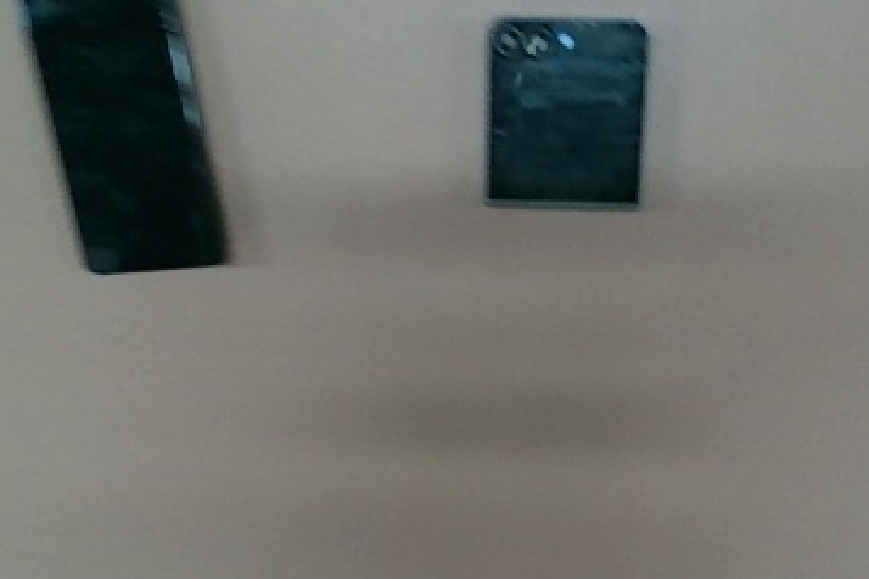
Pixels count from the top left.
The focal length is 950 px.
<question>width of the black flip phone at (568, 76)? Measure in inches.</question>
<answer>2.7</answer>
